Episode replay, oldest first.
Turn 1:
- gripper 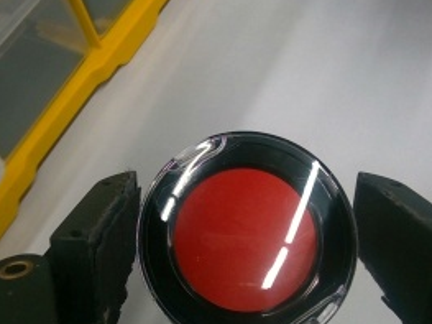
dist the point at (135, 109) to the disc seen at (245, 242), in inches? Straight line: 8.5 inches.
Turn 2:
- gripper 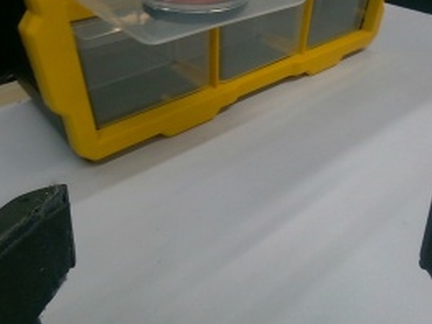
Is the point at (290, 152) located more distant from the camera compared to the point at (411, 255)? Yes.
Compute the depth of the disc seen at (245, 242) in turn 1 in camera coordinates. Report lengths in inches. Around 3.2 inches.
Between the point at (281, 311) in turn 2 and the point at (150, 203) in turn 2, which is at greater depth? The point at (150, 203) in turn 2 is the farther one.
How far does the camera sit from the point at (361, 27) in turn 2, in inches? Roughly 17.8 inches.
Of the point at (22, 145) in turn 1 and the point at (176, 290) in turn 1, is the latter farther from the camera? No.
